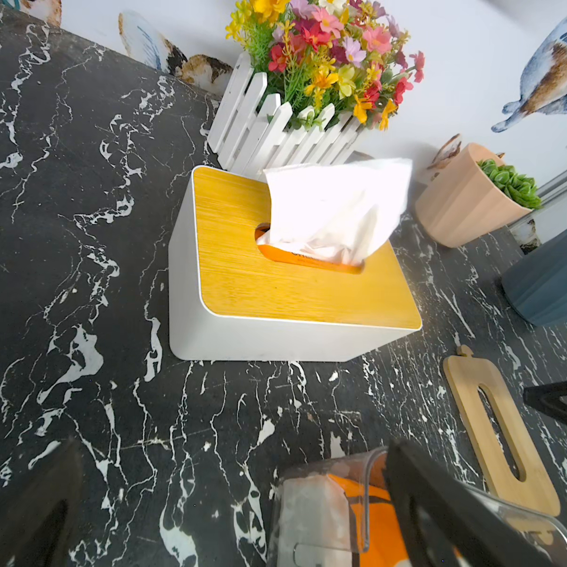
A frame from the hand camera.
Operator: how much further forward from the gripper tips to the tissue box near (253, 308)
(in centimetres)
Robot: 11.8 centimetres
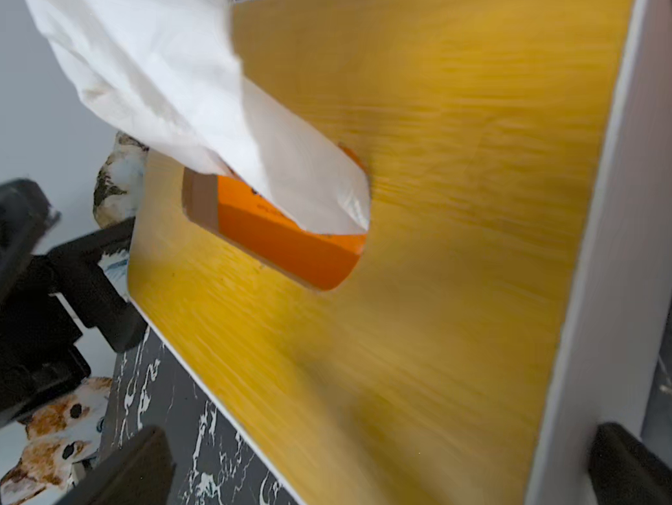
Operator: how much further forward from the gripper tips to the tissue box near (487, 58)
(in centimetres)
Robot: 3.0 centimetres
